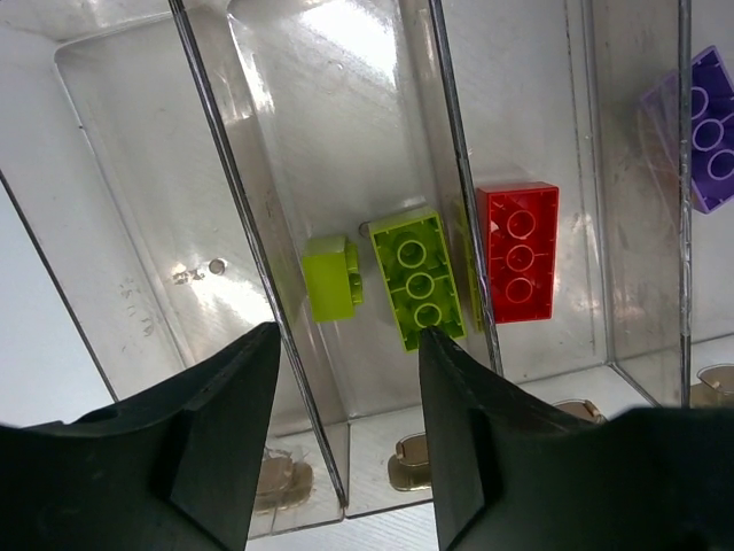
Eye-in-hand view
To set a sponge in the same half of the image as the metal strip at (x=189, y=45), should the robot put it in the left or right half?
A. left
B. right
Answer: A. left
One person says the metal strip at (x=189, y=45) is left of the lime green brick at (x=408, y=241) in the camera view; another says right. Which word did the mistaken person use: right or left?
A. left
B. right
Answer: B. right
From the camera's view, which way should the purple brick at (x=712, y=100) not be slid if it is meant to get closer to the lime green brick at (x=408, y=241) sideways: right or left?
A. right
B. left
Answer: A. right
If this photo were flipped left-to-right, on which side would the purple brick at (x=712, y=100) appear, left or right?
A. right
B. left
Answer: B. left
